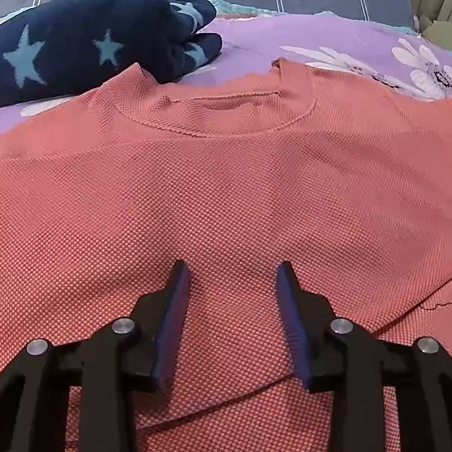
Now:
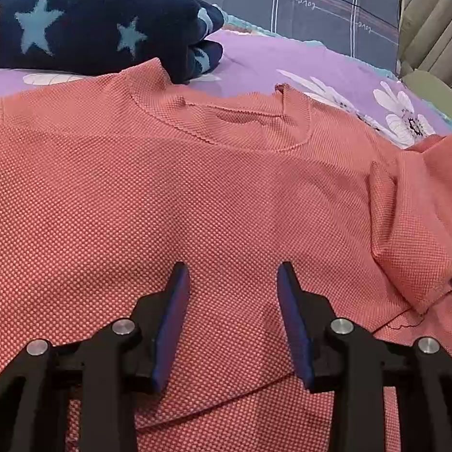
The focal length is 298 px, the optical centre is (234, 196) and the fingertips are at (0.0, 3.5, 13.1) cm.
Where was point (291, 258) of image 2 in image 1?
[294, 245]
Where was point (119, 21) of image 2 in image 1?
[96, 37]
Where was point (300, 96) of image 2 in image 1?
[300, 67]
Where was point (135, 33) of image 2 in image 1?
[111, 44]
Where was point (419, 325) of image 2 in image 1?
out of view
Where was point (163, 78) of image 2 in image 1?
[145, 81]
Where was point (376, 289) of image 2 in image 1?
[404, 265]
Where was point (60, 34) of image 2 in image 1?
[47, 63]
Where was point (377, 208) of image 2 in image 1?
[400, 172]
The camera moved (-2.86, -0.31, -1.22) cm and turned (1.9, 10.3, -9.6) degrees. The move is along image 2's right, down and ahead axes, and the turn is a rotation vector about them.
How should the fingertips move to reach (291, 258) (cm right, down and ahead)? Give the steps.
In image 1: (294, 245)
Lens distortion: small
Corrected for the turn = (294, 245) rotated by (-1.9, -10.3, 9.6) degrees = (230, 259)
Parallax in x = 230 - 291 = -61 px
Pixels from centre = 230 - 234 = -4 px
Depth = (focal length * move right - pixels from centre * move ahead) / parallax = (298 * (-2.86) - (-4) * (-1.22)) / (-61) = (-852.28 - 4.88) / (-61) = -857.16 / (-61) = 14.1 cm
Right of the camera ≈ 2.8 cm
Down from the camera ≈ 3.0 cm
From the fingertips = (right, down, depth) - fingertips = (2.8, 3.0, 14.1) - (0.0, 3.5, 13.1) = (2.8, -0.5, 1.0) cm
Is that point where the fingertips would close? maybe
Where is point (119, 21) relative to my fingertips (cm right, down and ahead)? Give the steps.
In image 1: (96, 37)
Lens distortion: significant, but it mostly cancels in the depth
Corrected for the turn = (96, 37) rotated by (-1.9, -10.3, 9.6) degrees = (60, 8)
Parallax in x = 60 - 119 = -59 px
Pixels from centre = 60 - 234 = -174 px
Depth = (focal length * move right - pixels from centre * move ahead) / parallax = (298 * (-2.86) - (-174) * (-1.22)) / (-59) = (-852.28 - 212.28) / (-59) = -1064.56 / (-59) = 18.0 cm
Right of the camera ≈ -8.4 cm
Down from the camera ≈ -12.9 cm
From the fingertips = (right, down, depth) - fingertips = (-8.4, -12.9, 18.0) - (0.0, 3.5, 13.1) = (-8.4, -16.4, 4.9) cm
Is that point where the fingertips would close? no
